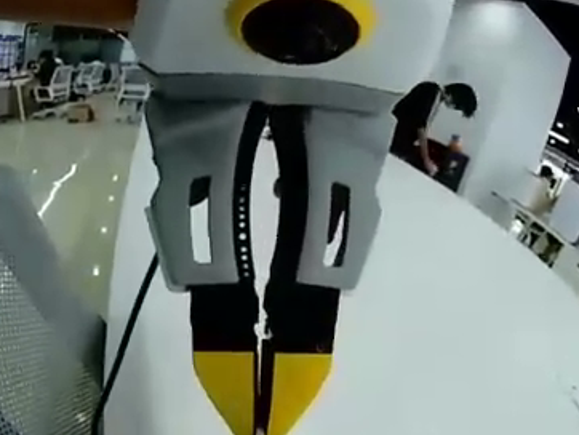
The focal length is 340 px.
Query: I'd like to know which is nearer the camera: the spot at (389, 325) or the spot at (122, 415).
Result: the spot at (122, 415)
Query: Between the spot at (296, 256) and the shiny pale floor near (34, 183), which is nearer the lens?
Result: the spot at (296, 256)
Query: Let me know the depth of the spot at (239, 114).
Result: 10.1 cm
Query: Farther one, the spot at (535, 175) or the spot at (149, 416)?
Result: the spot at (535, 175)
